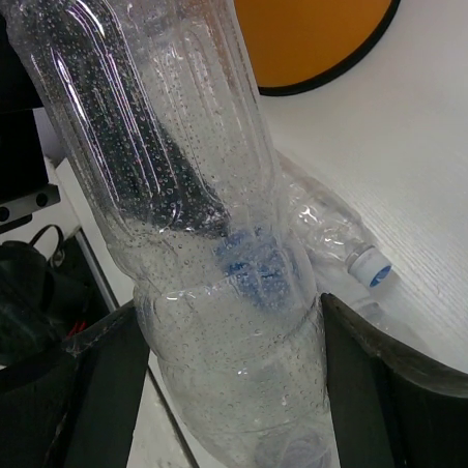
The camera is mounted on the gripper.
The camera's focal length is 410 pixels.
1. Suppose the gripper picks items starting from the bottom of the frame and working up. Which of the bottle at column 146, row 85 or the white cap at column 371, row 266 does it pick second?
A) the bottle B) the white cap
A
2. If the white cap at column 371, row 266 were packed so it is in the same image column as the bottle at column 146, row 85, would that mean pushing it right?
A) yes B) no
B
3. If the camera had to dodge the bottle at column 146, row 85, which way should it dodge, right or left?
A) right B) left
A
4. Facing the lens head-on, would the white cap at column 371, row 266 be off to your right or left?
A) right B) left
B
